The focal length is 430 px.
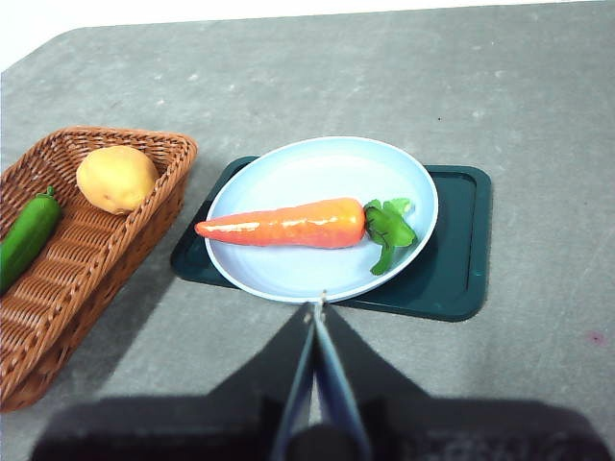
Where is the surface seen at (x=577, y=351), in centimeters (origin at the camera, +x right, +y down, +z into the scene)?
(16.9, 7.9, 28.1)

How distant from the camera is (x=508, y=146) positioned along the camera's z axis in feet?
1.397

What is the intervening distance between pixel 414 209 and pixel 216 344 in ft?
0.631

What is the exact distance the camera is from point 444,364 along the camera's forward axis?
291 millimetres

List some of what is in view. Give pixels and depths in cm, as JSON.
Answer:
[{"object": "brown wicker basket", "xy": [58, 279], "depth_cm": 39.7}, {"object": "green cucumber", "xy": [24, 235], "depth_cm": 40.8}, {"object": "dark tray", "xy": [461, 250], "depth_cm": 34.6}, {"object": "red-orange carrot", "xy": [283, 223], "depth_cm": 34.5}, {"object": "pale blue plate", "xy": [317, 173], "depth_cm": 42.8}, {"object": "yellow-brown potato", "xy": [116, 179], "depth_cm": 38.7}]

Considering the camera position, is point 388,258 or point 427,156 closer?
point 388,258

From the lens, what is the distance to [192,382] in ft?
1.033

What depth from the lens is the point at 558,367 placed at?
27.7 centimetres

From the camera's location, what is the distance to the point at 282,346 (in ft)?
0.323

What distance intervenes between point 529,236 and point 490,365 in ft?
0.392

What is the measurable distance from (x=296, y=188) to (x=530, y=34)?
0.396m

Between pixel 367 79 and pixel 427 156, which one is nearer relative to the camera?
pixel 427 156

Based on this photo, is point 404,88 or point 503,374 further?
point 404,88

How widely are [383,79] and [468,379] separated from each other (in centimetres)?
40.0

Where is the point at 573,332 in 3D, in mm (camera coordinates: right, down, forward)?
(172, 69, 290)

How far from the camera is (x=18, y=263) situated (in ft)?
1.315

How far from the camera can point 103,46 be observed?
2.684ft

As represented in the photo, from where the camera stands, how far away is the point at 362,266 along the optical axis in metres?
0.347
